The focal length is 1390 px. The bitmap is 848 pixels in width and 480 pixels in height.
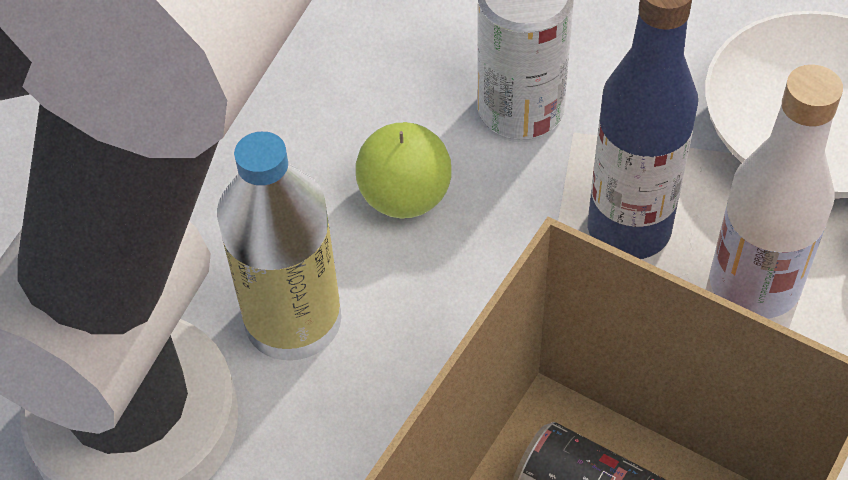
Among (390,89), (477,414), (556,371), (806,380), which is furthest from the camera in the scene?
(390,89)

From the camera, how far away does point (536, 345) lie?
2.873 ft

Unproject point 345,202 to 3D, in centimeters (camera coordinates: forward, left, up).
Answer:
(100.5, 5.7, 2.7)

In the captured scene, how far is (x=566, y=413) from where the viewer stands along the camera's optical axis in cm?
89.7

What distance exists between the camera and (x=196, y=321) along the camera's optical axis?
3.115 ft

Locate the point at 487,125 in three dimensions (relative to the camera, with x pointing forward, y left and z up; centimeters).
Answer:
(103.5, -4.7, 8.5)

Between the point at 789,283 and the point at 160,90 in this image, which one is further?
the point at 789,283

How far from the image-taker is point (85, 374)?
0.722m

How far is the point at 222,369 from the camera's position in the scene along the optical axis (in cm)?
88.7

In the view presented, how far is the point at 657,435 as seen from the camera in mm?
886

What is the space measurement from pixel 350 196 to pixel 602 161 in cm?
19.9

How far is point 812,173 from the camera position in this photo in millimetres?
791

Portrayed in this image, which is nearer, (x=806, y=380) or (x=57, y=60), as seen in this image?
(x=57, y=60)

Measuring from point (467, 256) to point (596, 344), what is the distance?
6.15 inches

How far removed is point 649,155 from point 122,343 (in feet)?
1.143

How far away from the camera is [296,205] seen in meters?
0.822

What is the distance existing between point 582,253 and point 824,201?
0.150 meters

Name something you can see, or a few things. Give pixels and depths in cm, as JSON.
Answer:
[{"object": "bottle", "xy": [644, 134], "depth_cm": 85.8}]
